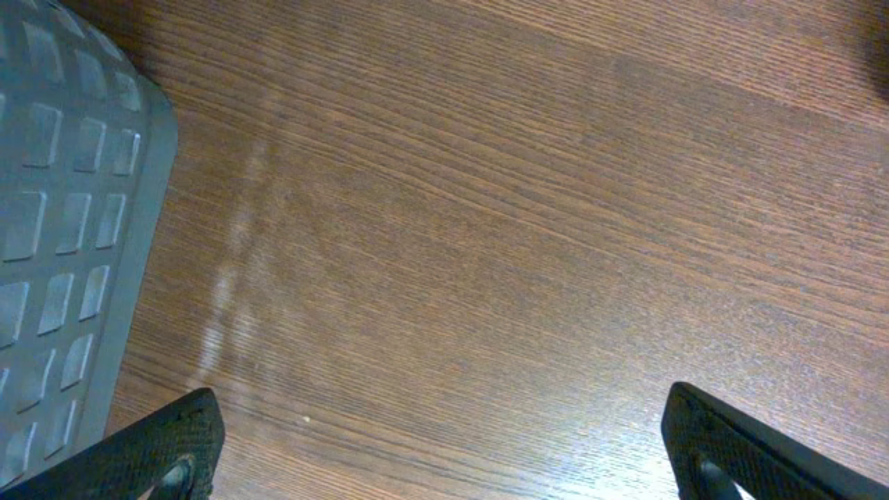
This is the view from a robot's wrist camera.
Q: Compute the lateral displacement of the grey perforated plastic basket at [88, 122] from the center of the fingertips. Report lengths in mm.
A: I'd say 146 millimeters to the left.
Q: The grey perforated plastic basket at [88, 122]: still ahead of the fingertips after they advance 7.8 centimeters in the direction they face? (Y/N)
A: Y
